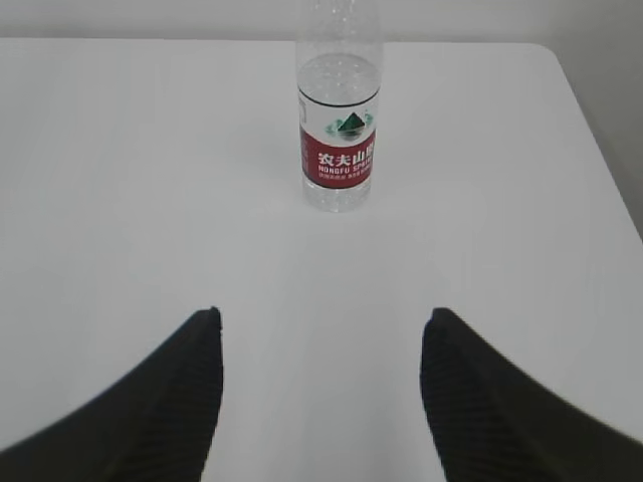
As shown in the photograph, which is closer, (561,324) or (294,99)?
(561,324)

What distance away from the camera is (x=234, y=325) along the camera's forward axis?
37.5cm

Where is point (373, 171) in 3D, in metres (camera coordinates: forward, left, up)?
(0.477, -0.048, 0.050)

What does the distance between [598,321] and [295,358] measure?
0.230 metres

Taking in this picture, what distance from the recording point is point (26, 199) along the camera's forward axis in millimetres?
450

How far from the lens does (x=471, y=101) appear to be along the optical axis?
0.539 m

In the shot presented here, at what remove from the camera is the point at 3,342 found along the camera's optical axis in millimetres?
365

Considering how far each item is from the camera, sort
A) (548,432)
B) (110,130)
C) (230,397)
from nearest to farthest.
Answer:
(548,432), (230,397), (110,130)

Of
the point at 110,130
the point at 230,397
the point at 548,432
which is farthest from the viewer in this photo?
the point at 110,130

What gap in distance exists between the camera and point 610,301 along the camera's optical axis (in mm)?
387

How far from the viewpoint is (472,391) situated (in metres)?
0.088

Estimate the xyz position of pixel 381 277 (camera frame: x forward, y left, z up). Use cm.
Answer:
(40.2, -4.7, -4.5)

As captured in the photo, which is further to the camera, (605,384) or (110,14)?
(110,14)

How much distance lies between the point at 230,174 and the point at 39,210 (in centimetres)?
17.0

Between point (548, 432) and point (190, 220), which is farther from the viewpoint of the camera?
point (190, 220)

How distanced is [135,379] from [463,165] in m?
0.438

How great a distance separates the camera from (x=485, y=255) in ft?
1.361

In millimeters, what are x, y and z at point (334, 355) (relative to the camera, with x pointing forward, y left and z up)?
(360, -7, -97)

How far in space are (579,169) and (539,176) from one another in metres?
0.042

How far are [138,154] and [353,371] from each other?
0.980 ft

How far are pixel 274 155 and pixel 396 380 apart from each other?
0.810 ft

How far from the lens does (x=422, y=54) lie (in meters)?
0.592

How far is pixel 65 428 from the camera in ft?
0.234
